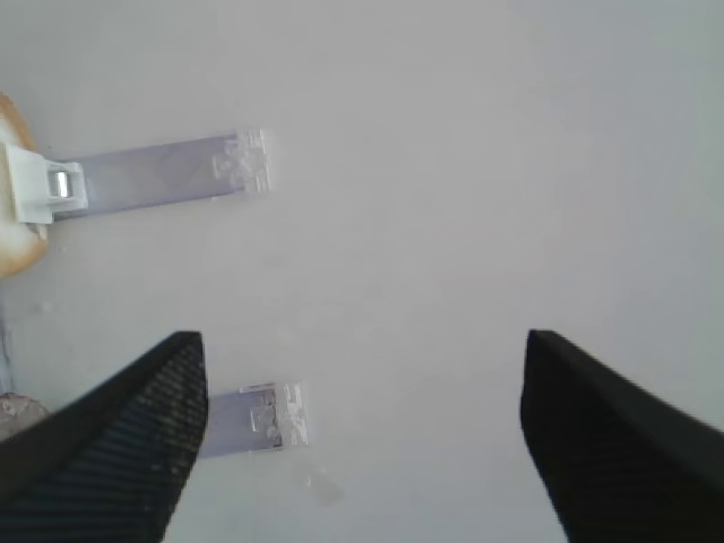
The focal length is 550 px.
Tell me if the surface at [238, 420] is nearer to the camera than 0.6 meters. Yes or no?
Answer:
yes
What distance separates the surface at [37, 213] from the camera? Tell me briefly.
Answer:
I'd estimate 0.293 meters.
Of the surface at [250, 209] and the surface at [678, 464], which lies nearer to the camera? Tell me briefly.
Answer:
The surface at [678, 464] is closer to the camera.
